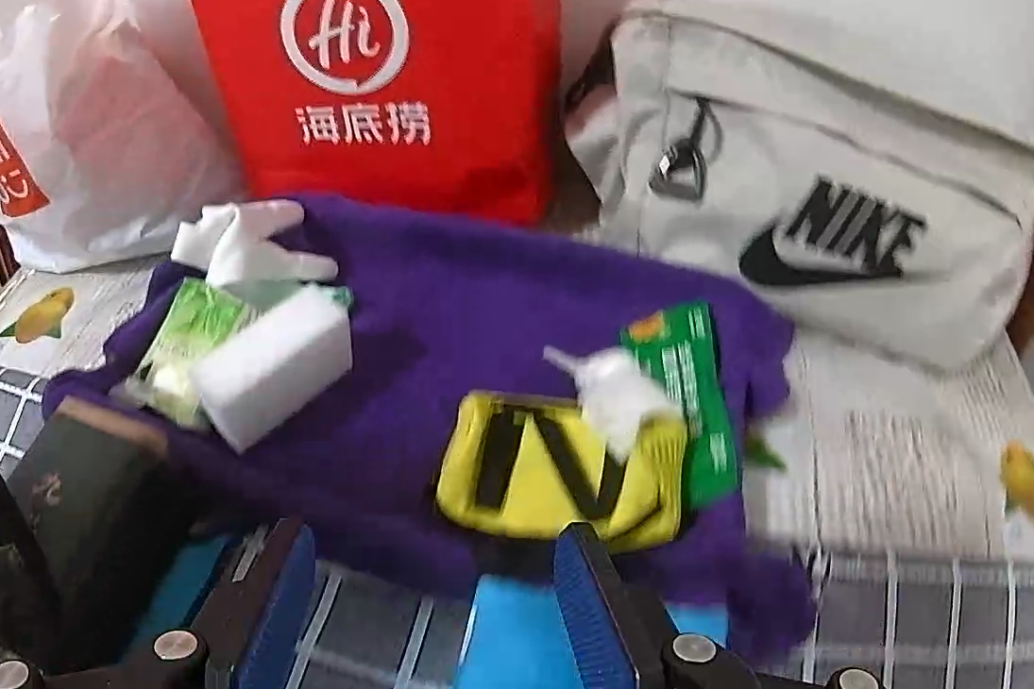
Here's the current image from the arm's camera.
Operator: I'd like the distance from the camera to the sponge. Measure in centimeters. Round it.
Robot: 27 cm.
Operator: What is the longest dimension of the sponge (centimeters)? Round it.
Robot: 8 cm.
